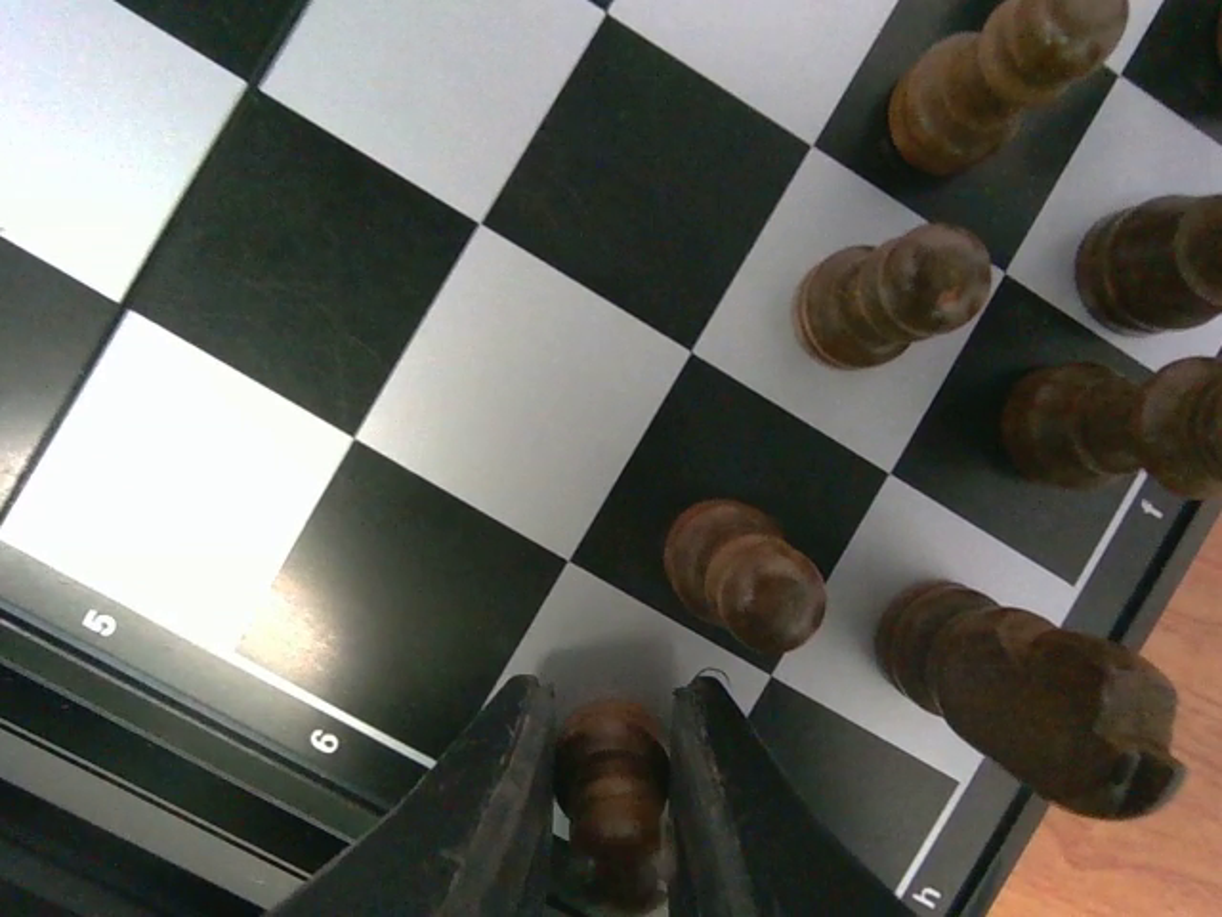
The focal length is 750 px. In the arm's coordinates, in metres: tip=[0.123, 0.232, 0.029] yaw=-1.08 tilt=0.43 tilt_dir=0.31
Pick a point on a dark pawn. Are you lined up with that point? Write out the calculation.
Dark pawn: pixel (615, 784)
Going straight down, the gripper lands at: (620, 722)
Gap right in the picture ≈ -0.001 m
Gap up in the picture ≈ -0.003 m
Picture right, in the arm's axes = (cos(yaw), sin(yaw)) = (cos(-1.08), sin(-1.08)) = (0.471, -0.882)
Picture up, in the arm's axes = (-sin(yaw), cos(yaw)) = (0.882, 0.471)
Move = gap right * picture right + gap up * picture up = -0.001 * (0.471, -0.882) + (-0.003) * (0.882, 0.471) = (-0.003, -0.001) m
New position = tip + move = (0.123, 0.232) + (-0.003, -0.001) = (0.120, 0.231) m
Distance to move = sqrt((-0.003)^2 + (-0.001)^2) = 0.003 m
Lined up (within 0.02 m)? 0.003 < 0.02, so yes
